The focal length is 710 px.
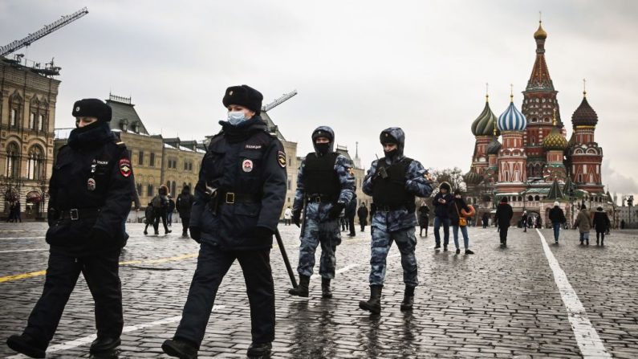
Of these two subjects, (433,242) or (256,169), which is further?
(433,242)

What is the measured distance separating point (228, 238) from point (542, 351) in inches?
104

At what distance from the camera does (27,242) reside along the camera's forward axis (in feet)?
54.9

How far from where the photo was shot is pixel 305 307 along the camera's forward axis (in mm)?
7613

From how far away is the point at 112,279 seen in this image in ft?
16.6

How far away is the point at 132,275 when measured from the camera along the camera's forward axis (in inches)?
404

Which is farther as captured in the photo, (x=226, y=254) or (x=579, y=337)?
(x=579, y=337)

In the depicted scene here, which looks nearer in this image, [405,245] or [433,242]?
[405,245]

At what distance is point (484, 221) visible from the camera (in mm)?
65438

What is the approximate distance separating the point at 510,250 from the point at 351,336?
584 inches

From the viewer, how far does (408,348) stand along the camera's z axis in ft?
18.3

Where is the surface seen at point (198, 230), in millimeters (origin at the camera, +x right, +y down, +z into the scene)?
(-861, 362, 5078)

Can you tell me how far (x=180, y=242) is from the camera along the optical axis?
19.4 metres

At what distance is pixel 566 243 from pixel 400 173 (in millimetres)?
22017

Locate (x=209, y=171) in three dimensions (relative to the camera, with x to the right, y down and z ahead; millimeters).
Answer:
(-788, -58, 5129)

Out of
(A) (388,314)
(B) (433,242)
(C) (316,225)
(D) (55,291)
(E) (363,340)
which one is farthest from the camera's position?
(B) (433,242)

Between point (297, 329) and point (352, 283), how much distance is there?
3.78m

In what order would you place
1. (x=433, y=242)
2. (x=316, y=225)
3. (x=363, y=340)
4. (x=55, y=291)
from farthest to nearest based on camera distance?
(x=433, y=242) > (x=316, y=225) > (x=363, y=340) > (x=55, y=291)

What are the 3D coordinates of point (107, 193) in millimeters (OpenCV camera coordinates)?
(-1505, 103, 5043)

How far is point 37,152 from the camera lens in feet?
205

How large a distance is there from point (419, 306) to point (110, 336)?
154 inches

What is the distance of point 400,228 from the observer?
768cm

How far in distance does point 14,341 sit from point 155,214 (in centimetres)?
2061
